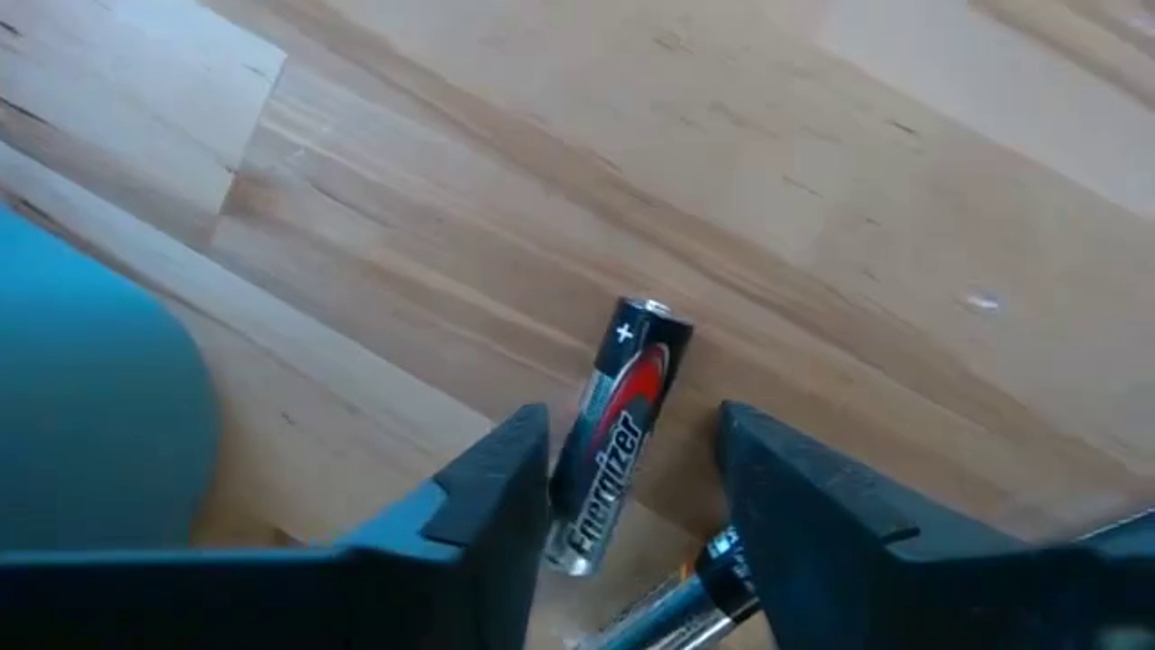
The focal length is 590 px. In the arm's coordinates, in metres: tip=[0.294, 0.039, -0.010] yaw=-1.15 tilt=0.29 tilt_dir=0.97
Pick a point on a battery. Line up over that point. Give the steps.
Battery: pixel (610, 439)
Spot straight below the gripper: (643, 425)
Gap right in the picture ≈ -0.006 m
Gap up in the picture ≈ -0.001 m
Picture right, in the arm's axes = (cos(yaw), sin(yaw)) = (cos(-1.15), sin(-1.15)) = (0.408, -0.913)
Picture up, in the arm's axes = (-sin(yaw), cos(yaw)) = (0.913, 0.408)
Move = gap right × picture right + gap up × picture up = -0.006 × (0.408, -0.913) + (-0.001) × (0.913, 0.408) = (-0.003, 0.005) m
Target = tip + move = (0.294, 0.039) + (-0.003, 0.005) = (0.291, 0.044) m
Length of the move = √((-0.003)² + 0.005²) = 0.006 m
Lined up before the move (within 0.02 m)? 0.006 < 0.02, so yes
